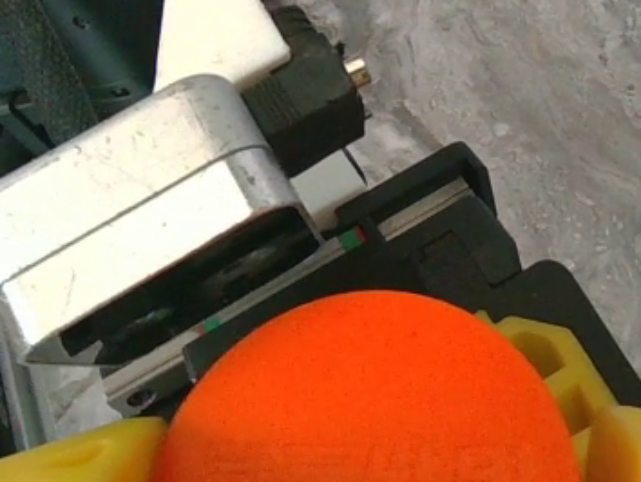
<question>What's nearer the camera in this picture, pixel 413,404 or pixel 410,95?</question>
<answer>It's pixel 413,404.</answer>
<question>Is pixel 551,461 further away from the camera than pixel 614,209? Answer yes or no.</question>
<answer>No</answer>
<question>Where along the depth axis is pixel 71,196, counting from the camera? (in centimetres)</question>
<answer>About 9.5 centimeters.</answer>
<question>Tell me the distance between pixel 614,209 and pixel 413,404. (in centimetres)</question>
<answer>Around 34.9 centimeters, point to point.</answer>
